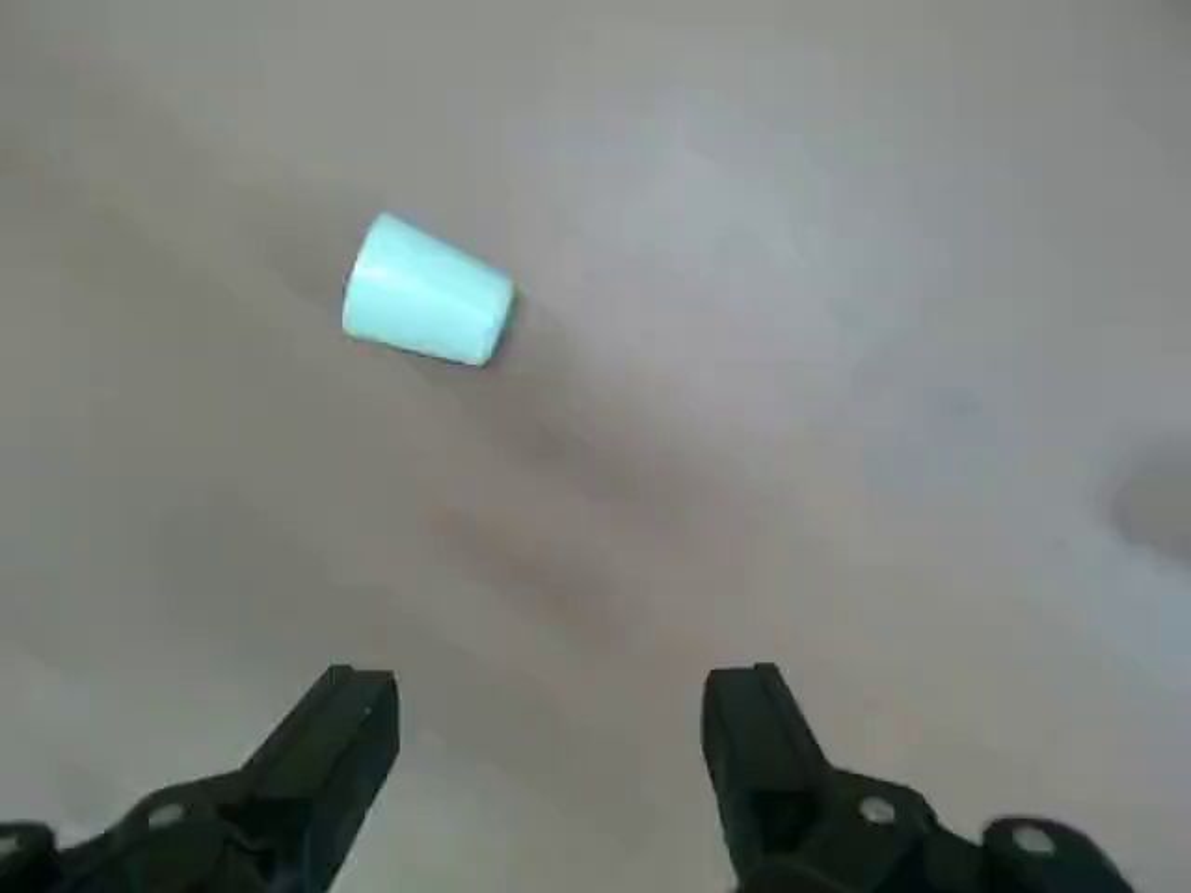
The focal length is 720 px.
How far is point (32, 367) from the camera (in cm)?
49.4
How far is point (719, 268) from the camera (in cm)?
45.3
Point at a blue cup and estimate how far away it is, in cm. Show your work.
Position in the image: (428, 298)
Endpoints: (354, 269), (503, 328)
Apparent size = sqrt((503 - 354)**2 + (328 - 269)**2) = 160 px
True size ~ 8.7 cm
Distance from the camera = focal length * true size / apparent size = 720 * 8.7 / 160 = 39.1 cm
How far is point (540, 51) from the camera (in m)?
0.431
